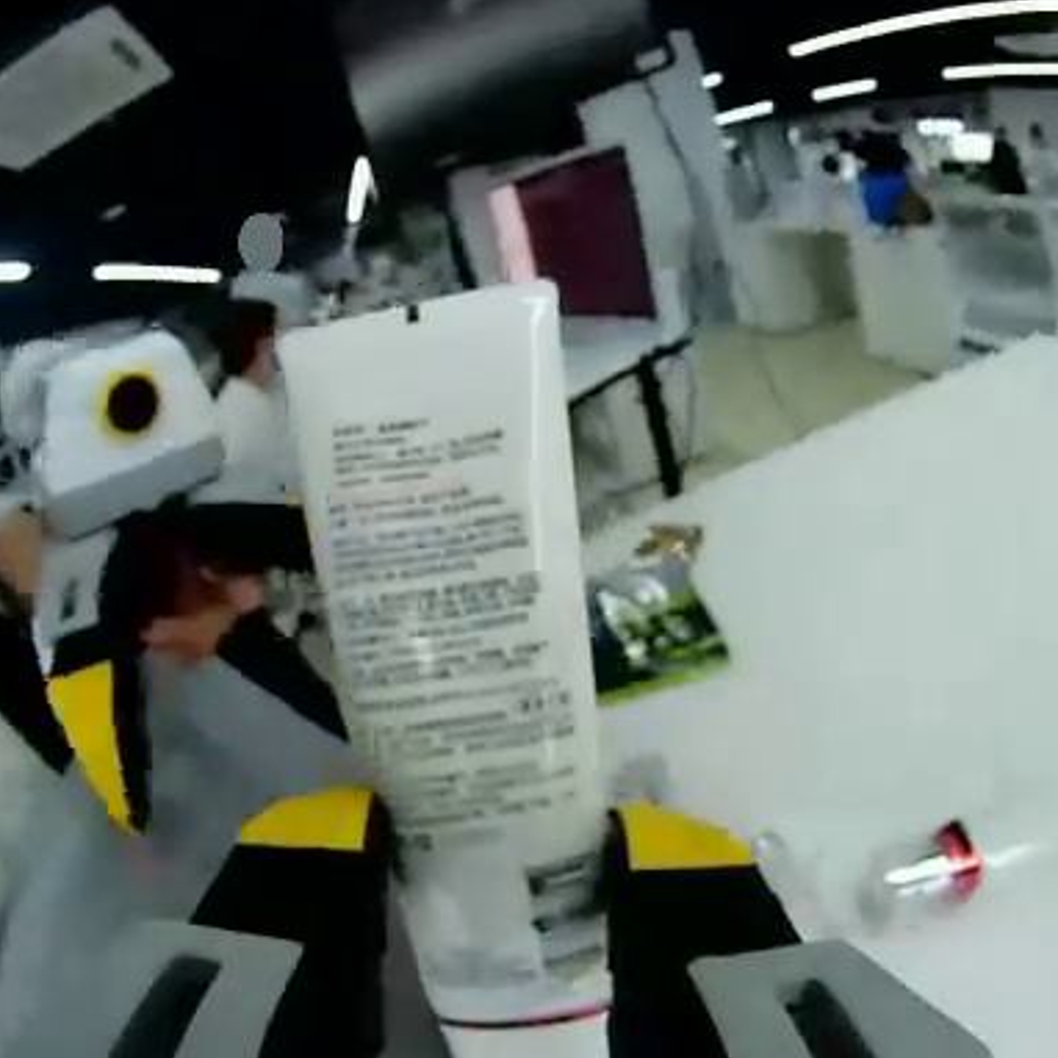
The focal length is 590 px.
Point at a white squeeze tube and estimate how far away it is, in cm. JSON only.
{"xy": [427, 408], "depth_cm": 9.8}
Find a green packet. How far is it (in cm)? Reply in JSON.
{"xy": [657, 641], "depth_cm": 42.2}
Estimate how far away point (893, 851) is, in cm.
22.0
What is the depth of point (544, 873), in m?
0.094
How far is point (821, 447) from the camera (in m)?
0.587
